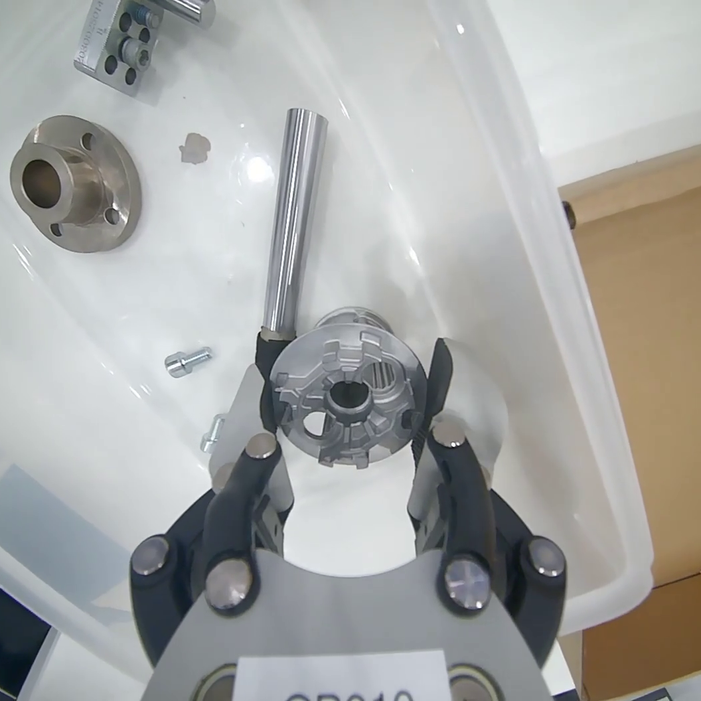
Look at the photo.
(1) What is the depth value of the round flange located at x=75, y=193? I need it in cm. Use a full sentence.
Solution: From where the picture was taken, the round flange located at x=75, y=193 is about 12.4 cm away.
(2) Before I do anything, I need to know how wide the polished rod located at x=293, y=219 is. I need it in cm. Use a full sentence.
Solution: Edge to edge, the polished rod located at x=293, y=219 spans 1.6 cm.
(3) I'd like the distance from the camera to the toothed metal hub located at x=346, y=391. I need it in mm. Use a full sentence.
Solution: The camera is separated from the toothed metal hub located at x=346, y=391 by 113 mm.
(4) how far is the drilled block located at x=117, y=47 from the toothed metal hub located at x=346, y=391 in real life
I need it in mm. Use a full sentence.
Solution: Measured point to point, the toothed metal hub located at x=346, y=391 and the drilled block located at x=117, y=47 are 154 mm apart.
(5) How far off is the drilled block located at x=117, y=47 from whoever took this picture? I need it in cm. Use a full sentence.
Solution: From where the picture was taken, the drilled block located at x=117, y=47 is about 10.7 cm away.
